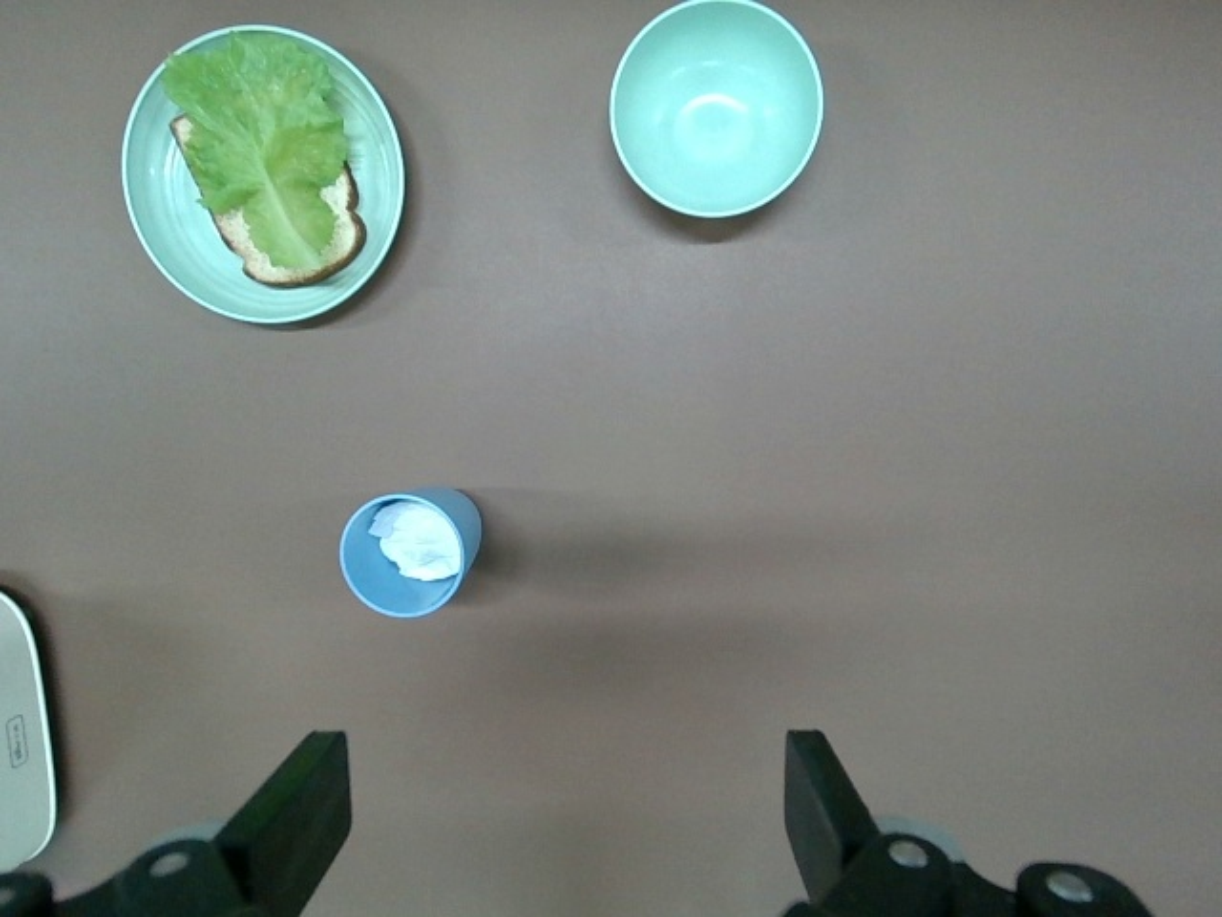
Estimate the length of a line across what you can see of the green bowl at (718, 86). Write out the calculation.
Real span ~ 13.4 cm
Edges: (610, 108), (821, 108)
Apparent span = 821 - 610 = 211 px
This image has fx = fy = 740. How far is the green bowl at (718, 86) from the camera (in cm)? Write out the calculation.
Distance = focal length * real span / apparent span = 740 * 13.4 / 211 = 47.0 cm
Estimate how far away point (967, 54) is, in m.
0.504
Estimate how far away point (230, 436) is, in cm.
55.7
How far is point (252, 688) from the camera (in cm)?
58.2
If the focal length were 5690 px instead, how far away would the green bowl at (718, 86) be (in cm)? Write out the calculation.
Distance = focal length * real span / apparent span = 5690 * 13.4 / 211 = 361.4 cm
